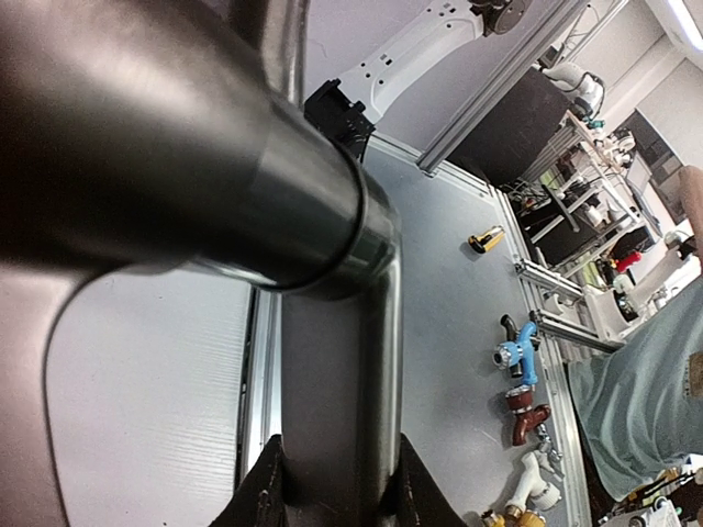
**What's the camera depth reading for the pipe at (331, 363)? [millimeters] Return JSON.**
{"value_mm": 73}

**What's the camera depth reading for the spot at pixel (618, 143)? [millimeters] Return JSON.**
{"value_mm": 2124}

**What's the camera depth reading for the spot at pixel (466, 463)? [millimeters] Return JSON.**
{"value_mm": 403}

